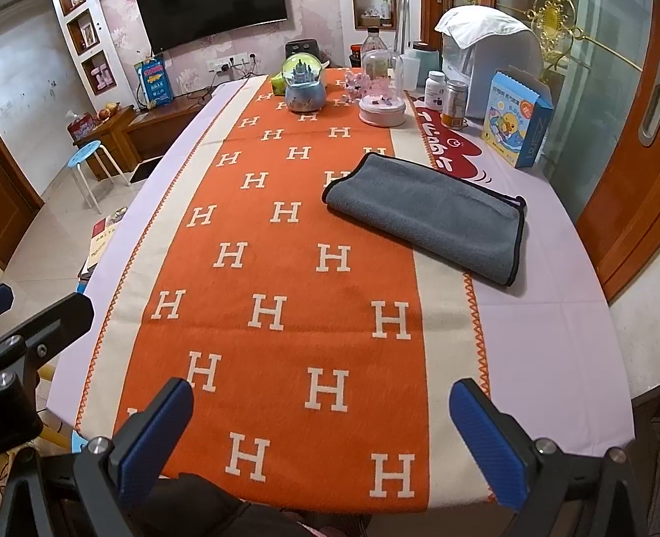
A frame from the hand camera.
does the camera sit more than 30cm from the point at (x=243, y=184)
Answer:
yes
